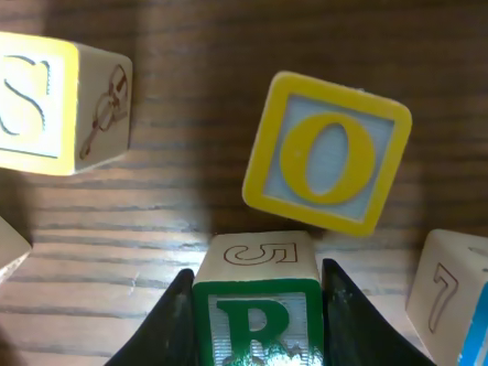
What distance separates the yellow-faced cube at (334, 129) from the camera, in centimetres?
As far as I can tell, the yellow-faced cube at (334, 129) is 7.4 centimeters from the camera.
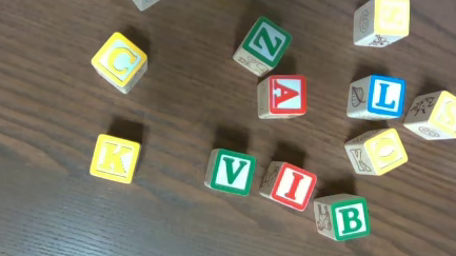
What distance separates the red-faced cube at (281, 90) from the camera, in centimetres?
As far as I can tell, the red-faced cube at (281, 90) is 25.7 centimeters from the camera.
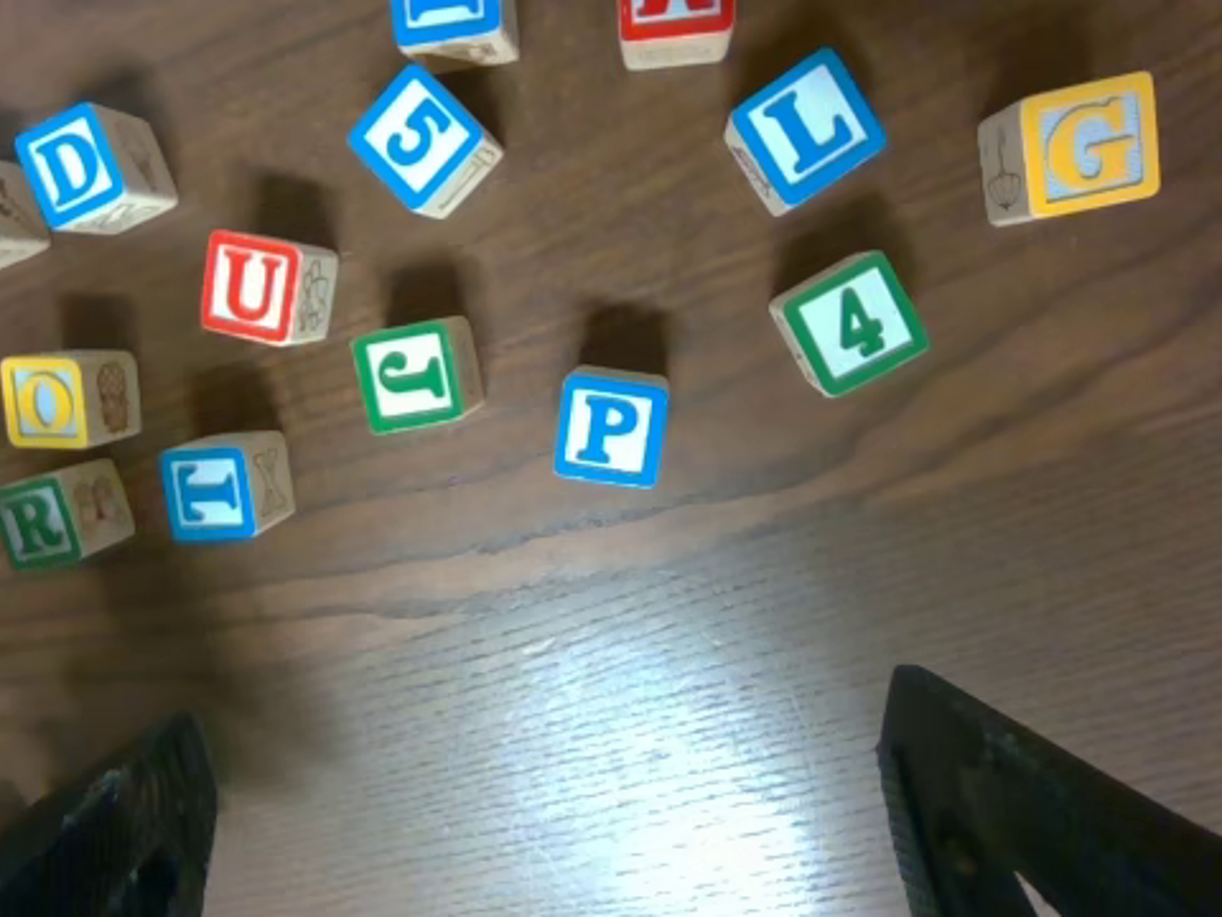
What distance separates the yellow-faced cube at (67, 390) from the camera, in centimetres?
As far as I can tell, the yellow-faced cube at (67, 390) is 26.8 centimeters from the camera.
